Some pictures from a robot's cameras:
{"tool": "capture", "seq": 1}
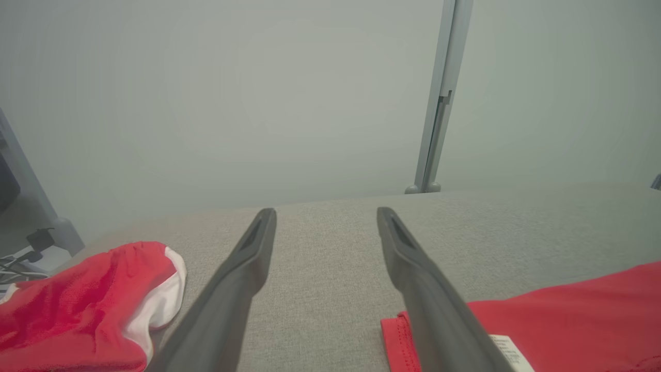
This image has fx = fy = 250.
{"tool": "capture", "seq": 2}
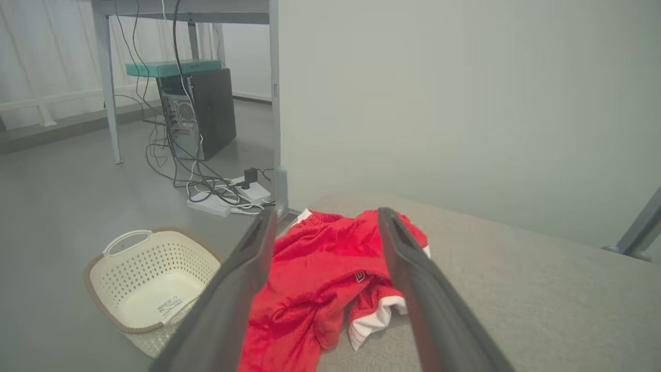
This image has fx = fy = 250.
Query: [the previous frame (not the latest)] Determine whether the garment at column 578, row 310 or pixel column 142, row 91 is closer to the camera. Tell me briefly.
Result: Pretty sure it's the garment at column 578, row 310.
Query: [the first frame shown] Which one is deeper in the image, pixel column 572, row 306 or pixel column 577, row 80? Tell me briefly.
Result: Pixel column 577, row 80, I'd say.
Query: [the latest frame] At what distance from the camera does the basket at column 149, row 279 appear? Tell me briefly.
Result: 69.3 cm from the camera.
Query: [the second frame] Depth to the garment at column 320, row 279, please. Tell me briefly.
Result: It's 23.2 cm away.
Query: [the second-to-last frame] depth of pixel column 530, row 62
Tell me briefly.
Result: Depth: 64.6 cm.
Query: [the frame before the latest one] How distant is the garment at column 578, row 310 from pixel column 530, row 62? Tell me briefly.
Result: Just about 68.5 cm.
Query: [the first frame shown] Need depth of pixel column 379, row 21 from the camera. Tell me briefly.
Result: I'd say 55.5 cm.
